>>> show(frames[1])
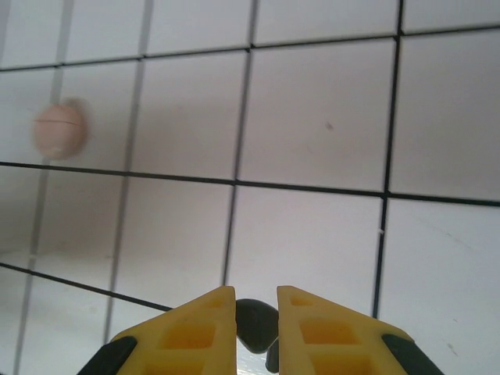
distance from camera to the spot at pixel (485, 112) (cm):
17.1
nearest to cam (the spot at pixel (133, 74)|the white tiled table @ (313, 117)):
white tiled table @ (313, 117)
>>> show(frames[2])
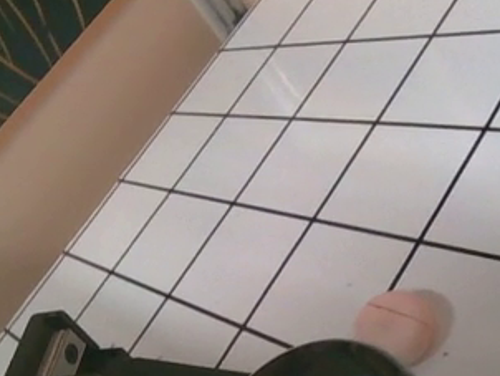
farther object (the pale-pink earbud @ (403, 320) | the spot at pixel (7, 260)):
spot at pixel (7, 260)
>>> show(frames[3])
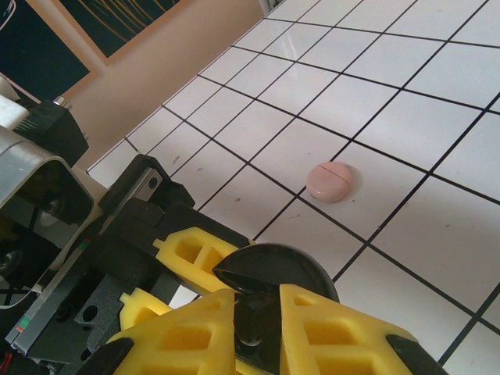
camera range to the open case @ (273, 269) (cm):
10.0
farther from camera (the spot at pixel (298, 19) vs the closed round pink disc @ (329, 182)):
spot at pixel (298, 19)
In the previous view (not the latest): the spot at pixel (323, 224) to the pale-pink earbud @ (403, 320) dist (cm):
13.9
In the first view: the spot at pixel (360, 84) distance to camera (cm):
19.7
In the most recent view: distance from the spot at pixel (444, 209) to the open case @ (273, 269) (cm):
25.7
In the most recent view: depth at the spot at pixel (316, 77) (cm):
48.2
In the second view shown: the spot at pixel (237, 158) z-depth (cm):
62.8
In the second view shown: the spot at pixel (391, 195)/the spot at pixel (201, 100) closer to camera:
spot at pixel (391, 195)
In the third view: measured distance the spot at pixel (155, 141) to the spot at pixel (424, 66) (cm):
44.2
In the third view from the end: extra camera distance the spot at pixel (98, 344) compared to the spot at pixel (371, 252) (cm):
6.7
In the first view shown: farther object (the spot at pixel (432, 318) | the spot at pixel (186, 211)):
spot at pixel (186, 211)
